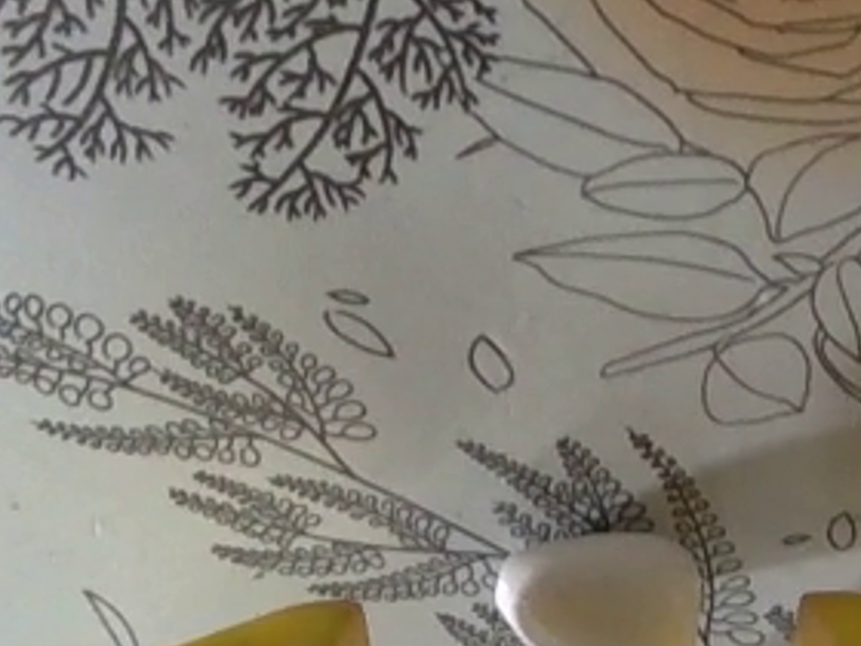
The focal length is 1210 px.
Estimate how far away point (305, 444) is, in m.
0.098
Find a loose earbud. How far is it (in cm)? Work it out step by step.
Pixel: (607, 626)
Endpoints: (524, 644), (696, 644)
Span in the image = 696 - 524 = 172 px
True span ~ 1.5 cm
Depth = focal length * true span / span in the image = 1210 * 1.5 / 172 = 10.6 cm
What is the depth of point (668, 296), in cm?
8.9
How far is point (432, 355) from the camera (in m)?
0.093
